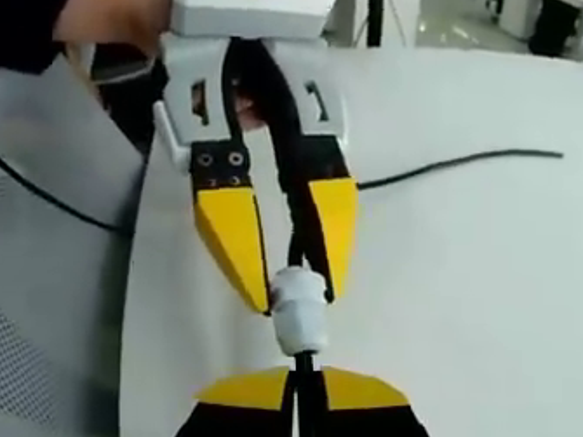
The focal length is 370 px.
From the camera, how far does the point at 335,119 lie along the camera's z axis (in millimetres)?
165

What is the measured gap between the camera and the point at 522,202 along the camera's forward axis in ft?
1.015

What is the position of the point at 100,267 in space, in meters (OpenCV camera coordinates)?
(-0.146, 0.039, 0.254)

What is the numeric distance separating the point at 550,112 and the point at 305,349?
549mm

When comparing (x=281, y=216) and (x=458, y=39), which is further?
(x=458, y=39)

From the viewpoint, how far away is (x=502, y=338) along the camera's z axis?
21.5 cm

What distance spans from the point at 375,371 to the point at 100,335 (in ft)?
0.607

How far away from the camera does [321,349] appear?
122 millimetres

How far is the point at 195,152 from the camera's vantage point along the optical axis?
0.138m

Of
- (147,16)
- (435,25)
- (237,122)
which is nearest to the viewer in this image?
(237,122)

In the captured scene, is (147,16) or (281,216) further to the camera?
(281,216)

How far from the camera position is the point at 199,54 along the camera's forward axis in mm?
155

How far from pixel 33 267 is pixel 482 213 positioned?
0.355 m

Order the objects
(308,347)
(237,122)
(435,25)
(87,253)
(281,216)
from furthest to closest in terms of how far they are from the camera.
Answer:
1. (435,25)
2. (281,216)
3. (87,253)
4. (237,122)
5. (308,347)

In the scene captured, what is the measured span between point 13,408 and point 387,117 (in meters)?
0.445

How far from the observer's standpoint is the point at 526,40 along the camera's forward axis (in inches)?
107.27

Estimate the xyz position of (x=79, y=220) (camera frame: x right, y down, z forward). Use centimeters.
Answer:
(-16.2, 0.4, 24.9)

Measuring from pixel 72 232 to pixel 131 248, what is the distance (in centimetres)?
6.5

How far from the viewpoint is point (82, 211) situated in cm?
25.6

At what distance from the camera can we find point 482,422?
17.6cm

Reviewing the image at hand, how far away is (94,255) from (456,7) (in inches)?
174.27

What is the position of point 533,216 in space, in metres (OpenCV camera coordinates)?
(0.228, 0.003, 0.295)

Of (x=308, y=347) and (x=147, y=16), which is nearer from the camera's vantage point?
(x=308, y=347)
